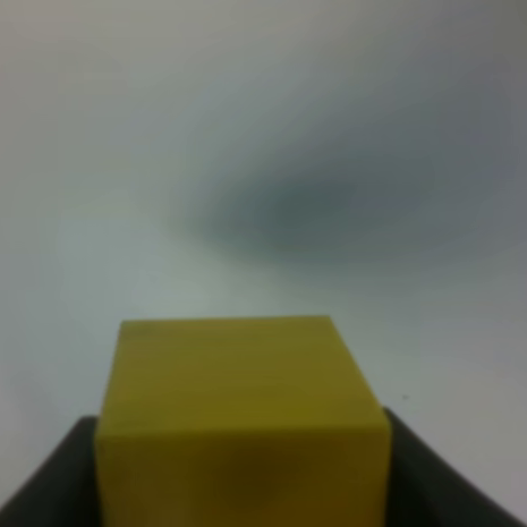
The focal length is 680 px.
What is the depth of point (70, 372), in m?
0.23
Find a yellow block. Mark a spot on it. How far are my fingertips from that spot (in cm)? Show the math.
Where the fingertips would meet: at (227, 451), depth ~ 12.0 cm
Yellow block: at (254, 469), depth ~ 9.8 cm
Ahead = object depth - fingertip depth = 9.8 - 12.0 = -2.2 cm
Right of the fingertips ~ 0.3 cm
Down from the fingertips ~ -0.3 cm
Total distance = sqrt(ahead**2 + right**2 + down**2) = sqrt((-2.2)**2 + 0.3**2 + (-0.3)**2) = 2.2 cm
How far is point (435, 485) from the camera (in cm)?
9.0
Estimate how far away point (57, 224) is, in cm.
21.3
